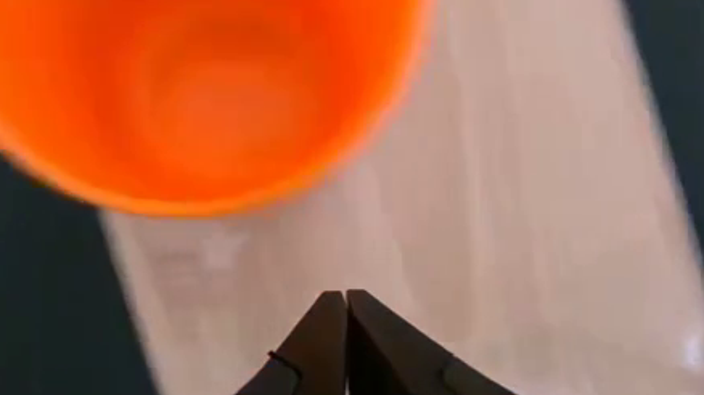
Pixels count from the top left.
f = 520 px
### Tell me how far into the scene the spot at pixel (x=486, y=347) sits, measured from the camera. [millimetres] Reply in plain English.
About 196 mm.

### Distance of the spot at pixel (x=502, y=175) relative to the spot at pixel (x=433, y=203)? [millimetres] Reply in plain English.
Roughly 29 mm in a straight line.

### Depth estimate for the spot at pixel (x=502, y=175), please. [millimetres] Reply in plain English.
Maybe 203 mm.

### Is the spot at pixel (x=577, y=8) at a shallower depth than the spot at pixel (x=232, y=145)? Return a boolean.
False

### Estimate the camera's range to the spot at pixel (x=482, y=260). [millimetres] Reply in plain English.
Looks like 199 mm.

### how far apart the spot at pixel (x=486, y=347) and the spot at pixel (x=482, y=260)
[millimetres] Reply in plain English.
They're about 32 mm apart.

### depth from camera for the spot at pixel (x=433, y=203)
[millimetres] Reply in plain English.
It's 197 mm away.

